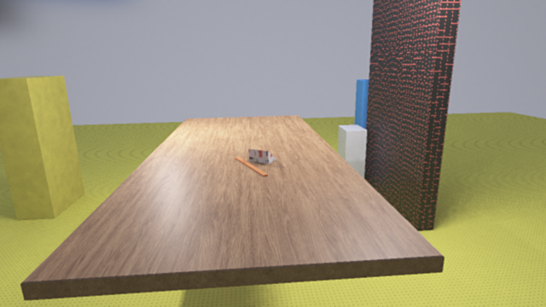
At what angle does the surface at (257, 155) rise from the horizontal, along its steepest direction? 90 deg
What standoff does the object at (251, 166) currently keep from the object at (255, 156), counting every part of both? 1.3 centimeters
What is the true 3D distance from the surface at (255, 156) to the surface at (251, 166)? 6.0 centimeters
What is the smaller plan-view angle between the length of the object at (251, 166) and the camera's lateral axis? 62 deg
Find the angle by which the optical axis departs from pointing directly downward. 75 deg
